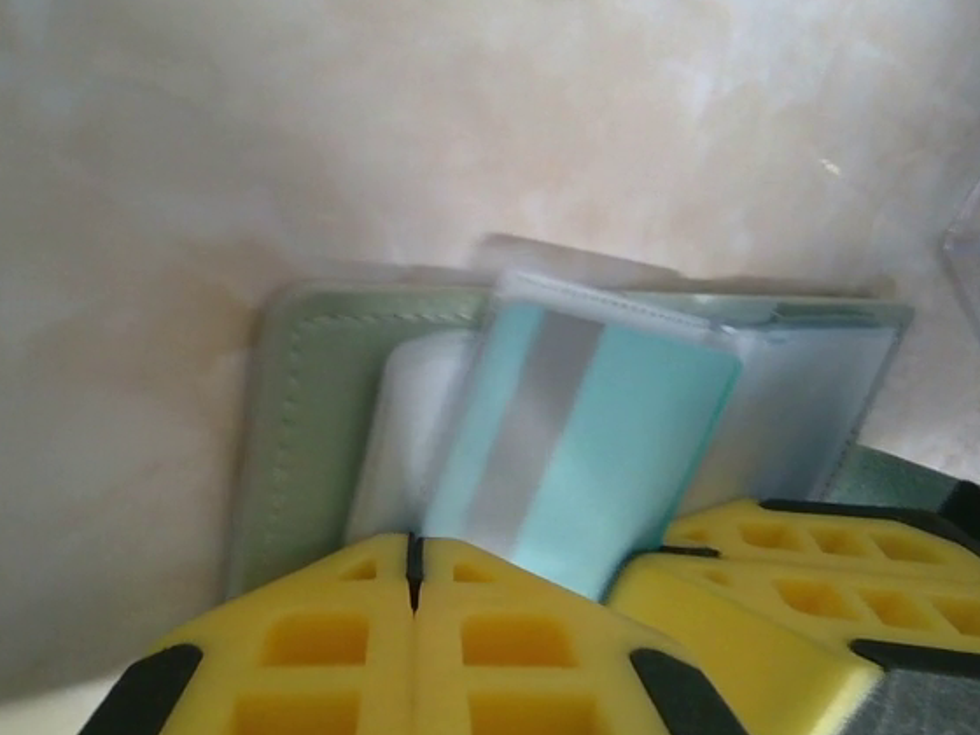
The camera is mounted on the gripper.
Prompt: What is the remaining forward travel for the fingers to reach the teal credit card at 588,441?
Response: 0.02 m forward.

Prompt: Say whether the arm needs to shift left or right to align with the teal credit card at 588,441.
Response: Right for the teal credit card at 588,441.

